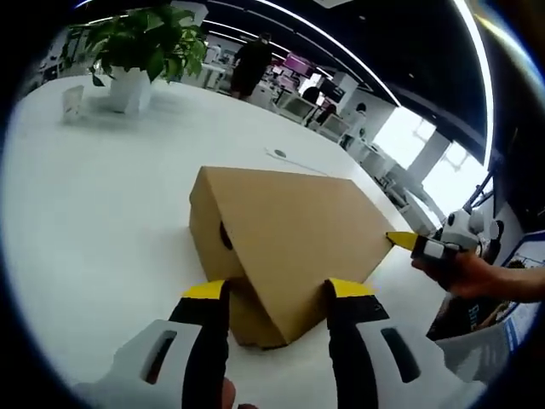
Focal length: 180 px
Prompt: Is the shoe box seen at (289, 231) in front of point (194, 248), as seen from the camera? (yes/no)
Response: yes

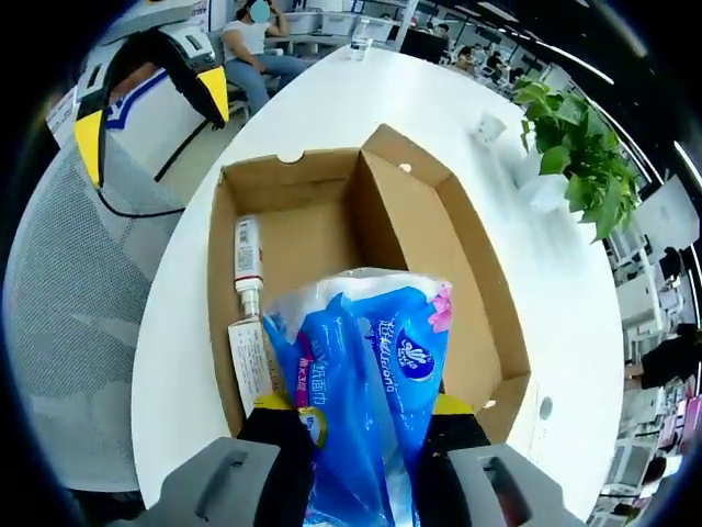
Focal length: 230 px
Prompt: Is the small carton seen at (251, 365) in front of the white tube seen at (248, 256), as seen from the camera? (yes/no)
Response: yes

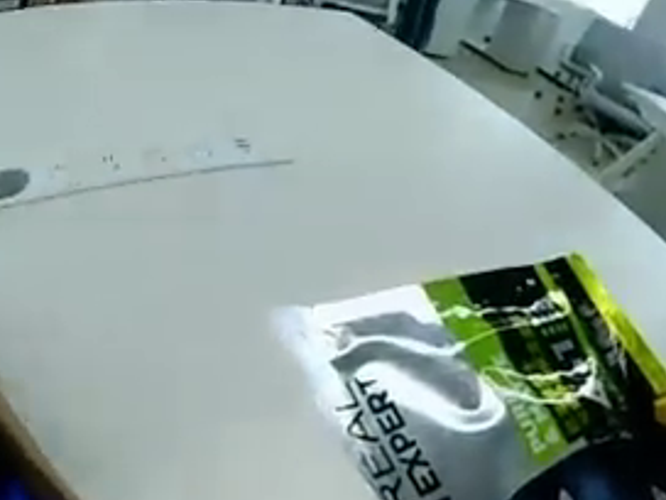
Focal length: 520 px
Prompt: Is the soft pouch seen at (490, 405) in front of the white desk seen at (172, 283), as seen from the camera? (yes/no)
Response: yes

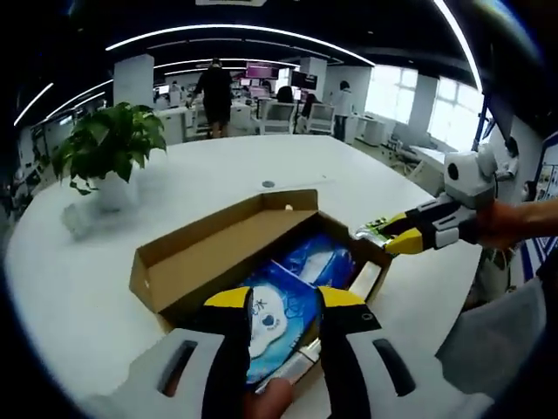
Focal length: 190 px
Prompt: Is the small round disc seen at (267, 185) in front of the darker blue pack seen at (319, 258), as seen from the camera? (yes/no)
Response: no

